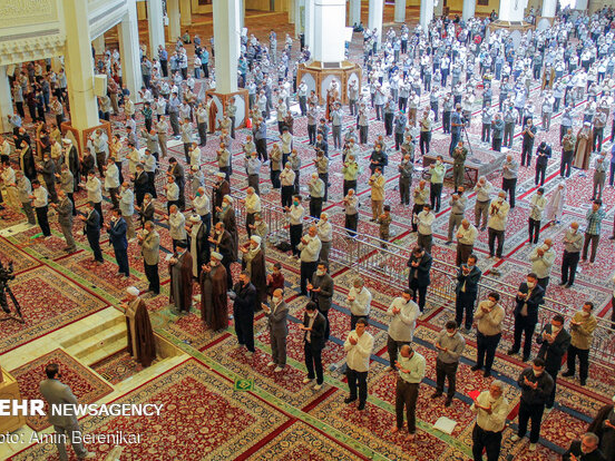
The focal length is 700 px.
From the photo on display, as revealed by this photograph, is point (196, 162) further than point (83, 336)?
Yes

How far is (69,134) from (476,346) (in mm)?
10776

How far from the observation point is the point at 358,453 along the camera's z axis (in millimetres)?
7209

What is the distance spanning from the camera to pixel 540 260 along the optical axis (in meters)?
9.47

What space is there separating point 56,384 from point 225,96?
12898 millimetres

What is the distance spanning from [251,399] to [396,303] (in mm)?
2027

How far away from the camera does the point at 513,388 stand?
824 cm

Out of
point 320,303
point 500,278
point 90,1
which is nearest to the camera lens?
point 320,303

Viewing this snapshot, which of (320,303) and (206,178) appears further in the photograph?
(206,178)

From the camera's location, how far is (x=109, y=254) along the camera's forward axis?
1168cm

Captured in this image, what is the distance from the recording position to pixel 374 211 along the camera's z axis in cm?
1279

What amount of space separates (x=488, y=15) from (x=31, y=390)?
136ft

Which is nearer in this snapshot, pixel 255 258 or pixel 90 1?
pixel 255 258

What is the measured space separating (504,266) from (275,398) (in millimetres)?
4999

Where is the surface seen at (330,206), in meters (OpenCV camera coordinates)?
(0.45, -0.47, 13.71)

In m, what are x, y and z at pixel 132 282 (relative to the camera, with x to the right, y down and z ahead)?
(-2.74, 0.81, 10.82)

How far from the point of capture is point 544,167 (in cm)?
1435

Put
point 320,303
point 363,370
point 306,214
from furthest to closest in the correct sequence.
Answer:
point 306,214 → point 320,303 → point 363,370

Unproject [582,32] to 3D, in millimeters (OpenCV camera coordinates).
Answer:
(12195, -8783, 31030)

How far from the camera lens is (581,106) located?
21.3 meters

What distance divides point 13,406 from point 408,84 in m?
15.4

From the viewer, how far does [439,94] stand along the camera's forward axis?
22.8m

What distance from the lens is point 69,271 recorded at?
11153 millimetres
